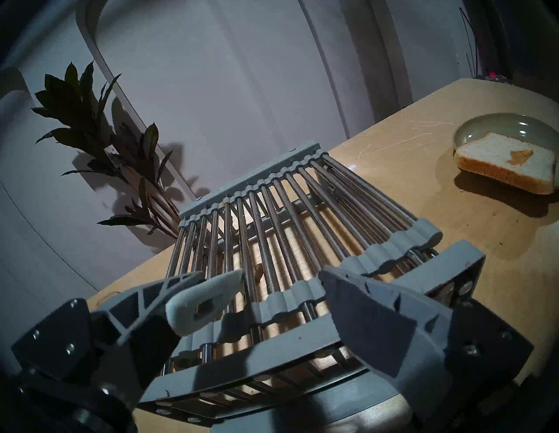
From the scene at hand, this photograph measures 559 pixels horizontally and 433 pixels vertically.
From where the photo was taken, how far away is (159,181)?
1378 millimetres

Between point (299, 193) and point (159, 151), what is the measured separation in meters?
1.541

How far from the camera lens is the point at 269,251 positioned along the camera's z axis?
6.93 inches

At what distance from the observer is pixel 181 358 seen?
127mm

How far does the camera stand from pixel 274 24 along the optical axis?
118.3 cm

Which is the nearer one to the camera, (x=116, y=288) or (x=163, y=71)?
(x=116, y=288)

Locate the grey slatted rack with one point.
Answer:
(288,218)

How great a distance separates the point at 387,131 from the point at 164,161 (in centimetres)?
126.9

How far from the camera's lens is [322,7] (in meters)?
1.361

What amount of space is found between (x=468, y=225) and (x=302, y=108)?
4.975 feet

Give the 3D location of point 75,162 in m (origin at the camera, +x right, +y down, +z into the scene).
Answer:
(-1.265, -0.336, 1.140)

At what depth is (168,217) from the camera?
4.789ft

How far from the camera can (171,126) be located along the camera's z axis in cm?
142.6

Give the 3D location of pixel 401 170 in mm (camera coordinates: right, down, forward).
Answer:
(184, -65, 295)

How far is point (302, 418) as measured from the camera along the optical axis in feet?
0.431

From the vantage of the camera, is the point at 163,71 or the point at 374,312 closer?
the point at 374,312

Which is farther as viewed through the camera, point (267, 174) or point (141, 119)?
point (141, 119)

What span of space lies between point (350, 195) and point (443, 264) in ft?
0.319
